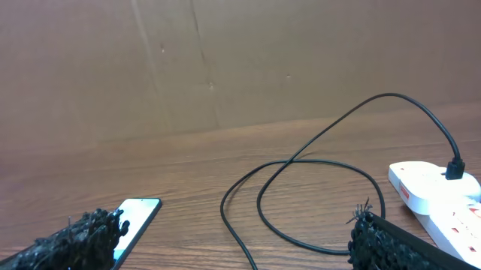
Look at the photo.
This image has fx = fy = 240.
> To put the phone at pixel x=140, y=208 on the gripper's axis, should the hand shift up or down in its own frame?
down
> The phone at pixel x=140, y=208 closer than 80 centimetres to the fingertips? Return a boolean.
true
